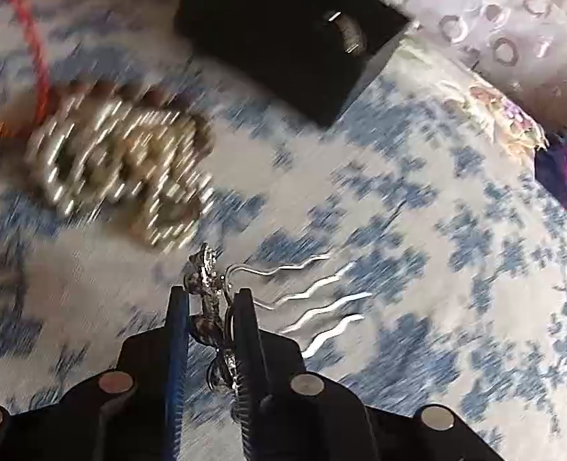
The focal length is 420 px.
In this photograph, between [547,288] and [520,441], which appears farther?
[547,288]

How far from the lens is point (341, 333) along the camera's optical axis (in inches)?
7.07

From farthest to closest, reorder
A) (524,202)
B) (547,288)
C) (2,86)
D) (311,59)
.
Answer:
(524,202) > (547,288) > (311,59) > (2,86)

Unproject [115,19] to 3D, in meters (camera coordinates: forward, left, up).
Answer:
(0.246, 0.112, 0.145)

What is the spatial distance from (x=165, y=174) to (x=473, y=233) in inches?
7.78

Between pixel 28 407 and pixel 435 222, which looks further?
pixel 435 222

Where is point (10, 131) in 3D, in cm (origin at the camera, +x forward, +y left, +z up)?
(16.7, 12.9, 4.7)

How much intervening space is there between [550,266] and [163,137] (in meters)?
0.290

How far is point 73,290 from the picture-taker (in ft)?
0.470

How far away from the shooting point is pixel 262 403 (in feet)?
0.261

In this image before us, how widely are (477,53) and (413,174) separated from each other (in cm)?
199.4

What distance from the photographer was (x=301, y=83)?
0.793 ft

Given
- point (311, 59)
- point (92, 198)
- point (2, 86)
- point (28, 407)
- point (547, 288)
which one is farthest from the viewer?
point (547, 288)

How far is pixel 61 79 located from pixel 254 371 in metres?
0.195

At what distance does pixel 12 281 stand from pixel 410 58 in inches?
48.13

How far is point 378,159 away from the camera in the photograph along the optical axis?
10.25 inches

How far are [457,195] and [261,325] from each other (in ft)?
0.588

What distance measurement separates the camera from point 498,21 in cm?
167.9

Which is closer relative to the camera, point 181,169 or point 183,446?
point 183,446

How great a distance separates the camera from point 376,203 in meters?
0.235

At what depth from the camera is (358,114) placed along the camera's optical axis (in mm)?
281

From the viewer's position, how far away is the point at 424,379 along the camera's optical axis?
0.182 m

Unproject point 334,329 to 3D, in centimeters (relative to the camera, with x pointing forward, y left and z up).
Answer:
(18.0, -2.3, -4.3)
